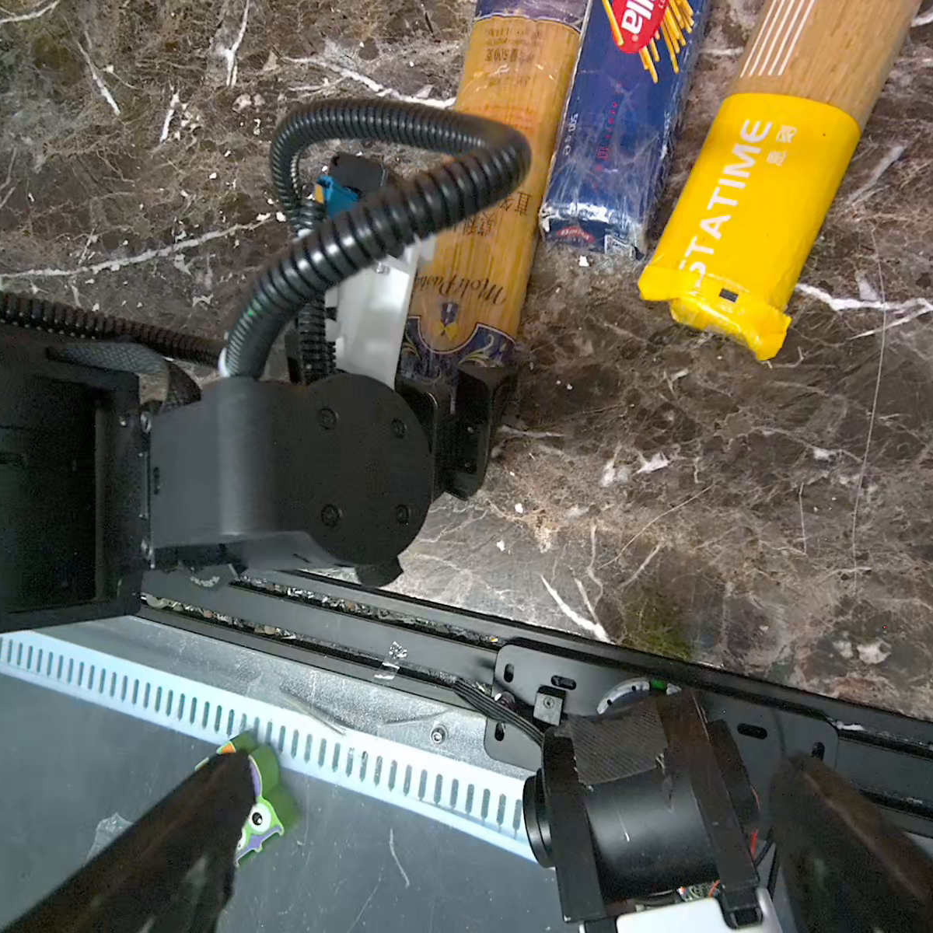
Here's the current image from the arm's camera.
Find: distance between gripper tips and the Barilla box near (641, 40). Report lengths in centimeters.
36.7

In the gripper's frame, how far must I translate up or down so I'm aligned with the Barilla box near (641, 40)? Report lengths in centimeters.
16.6 up

